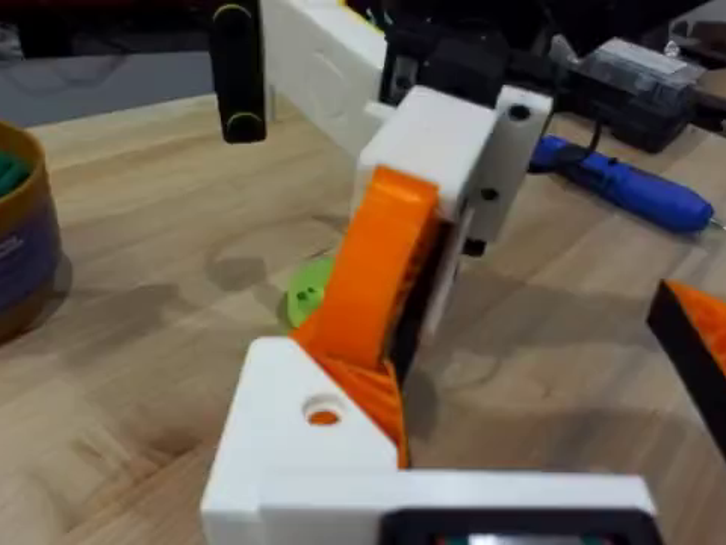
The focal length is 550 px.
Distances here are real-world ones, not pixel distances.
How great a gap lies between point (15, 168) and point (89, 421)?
0.498 feet

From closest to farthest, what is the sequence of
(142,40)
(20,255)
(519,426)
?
(20,255) < (519,426) < (142,40)

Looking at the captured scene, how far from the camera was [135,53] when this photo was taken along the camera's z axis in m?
1.54

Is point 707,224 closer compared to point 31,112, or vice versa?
point 707,224

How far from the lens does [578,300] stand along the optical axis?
0.47 metres

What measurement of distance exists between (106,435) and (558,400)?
11.10 inches

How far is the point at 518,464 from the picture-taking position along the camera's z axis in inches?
12.90

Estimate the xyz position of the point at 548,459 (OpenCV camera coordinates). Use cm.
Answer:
(11.4, 11.5, 33.2)

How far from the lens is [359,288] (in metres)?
0.14

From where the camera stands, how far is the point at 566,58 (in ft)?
2.61

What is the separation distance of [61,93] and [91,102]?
0.07 m

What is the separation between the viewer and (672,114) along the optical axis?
28.62 inches

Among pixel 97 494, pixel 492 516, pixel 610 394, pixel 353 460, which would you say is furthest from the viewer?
pixel 610 394

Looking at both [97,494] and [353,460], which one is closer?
[353,460]

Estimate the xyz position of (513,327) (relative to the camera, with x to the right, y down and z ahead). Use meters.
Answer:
(0.118, 0.043, 0.425)

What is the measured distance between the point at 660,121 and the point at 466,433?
600 millimetres

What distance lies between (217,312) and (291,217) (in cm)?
13.8

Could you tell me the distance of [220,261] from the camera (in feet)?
1.45

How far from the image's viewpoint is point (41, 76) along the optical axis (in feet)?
4.60

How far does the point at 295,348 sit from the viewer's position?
129 millimetres

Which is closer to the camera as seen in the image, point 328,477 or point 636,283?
point 328,477

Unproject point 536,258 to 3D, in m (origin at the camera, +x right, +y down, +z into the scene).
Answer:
(0.162, -0.013, 0.506)

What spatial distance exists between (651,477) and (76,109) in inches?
60.58
